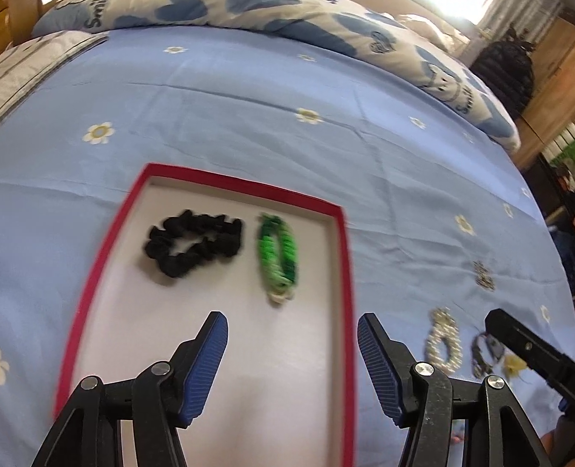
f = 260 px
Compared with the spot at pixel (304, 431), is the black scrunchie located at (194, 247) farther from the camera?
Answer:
yes
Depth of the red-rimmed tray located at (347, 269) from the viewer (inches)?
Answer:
Somewhere near 9.3 inches.
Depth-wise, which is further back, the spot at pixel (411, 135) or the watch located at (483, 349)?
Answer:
Probably the spot at pixel (411, 135).
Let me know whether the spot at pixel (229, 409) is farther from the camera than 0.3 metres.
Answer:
no
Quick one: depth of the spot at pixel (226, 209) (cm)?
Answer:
It's 26.1 centimetres away.
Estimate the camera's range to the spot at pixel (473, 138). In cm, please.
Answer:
That's 72.7 centimetres.
